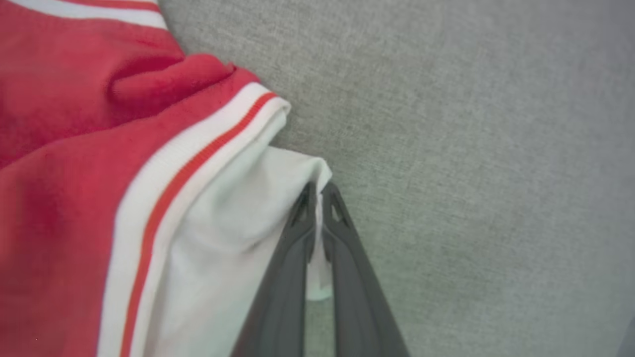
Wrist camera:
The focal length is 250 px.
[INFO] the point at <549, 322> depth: 0.140 m
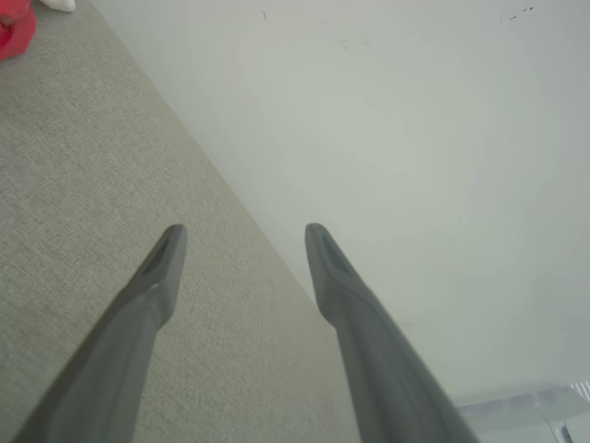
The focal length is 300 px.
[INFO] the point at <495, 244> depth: 0.749 m
